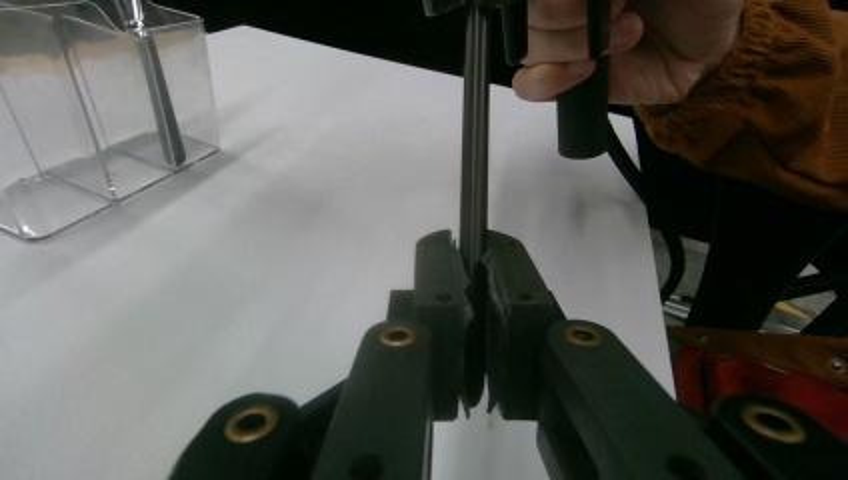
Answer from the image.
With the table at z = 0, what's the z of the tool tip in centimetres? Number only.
8.3

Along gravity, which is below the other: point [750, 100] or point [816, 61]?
point [750, 100]

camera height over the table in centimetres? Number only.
15.6

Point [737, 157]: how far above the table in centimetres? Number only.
6.3

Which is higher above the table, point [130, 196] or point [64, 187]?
point [64, 187]

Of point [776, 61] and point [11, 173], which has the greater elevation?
point [776, 61]

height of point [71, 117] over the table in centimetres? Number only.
5.4

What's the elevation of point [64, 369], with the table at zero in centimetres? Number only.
0.0

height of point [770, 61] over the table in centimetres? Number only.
11.7

